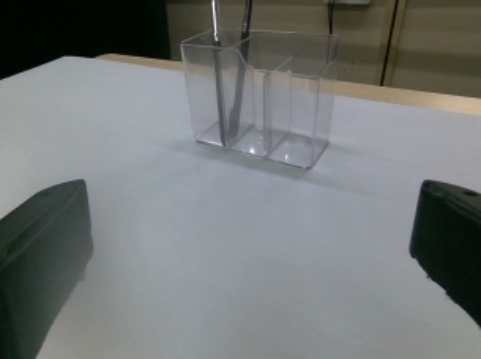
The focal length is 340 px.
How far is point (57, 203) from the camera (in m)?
0.077
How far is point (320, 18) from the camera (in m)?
1.410
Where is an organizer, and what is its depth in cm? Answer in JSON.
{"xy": [261, 77], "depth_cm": 27.4}
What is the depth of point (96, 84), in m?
0.534
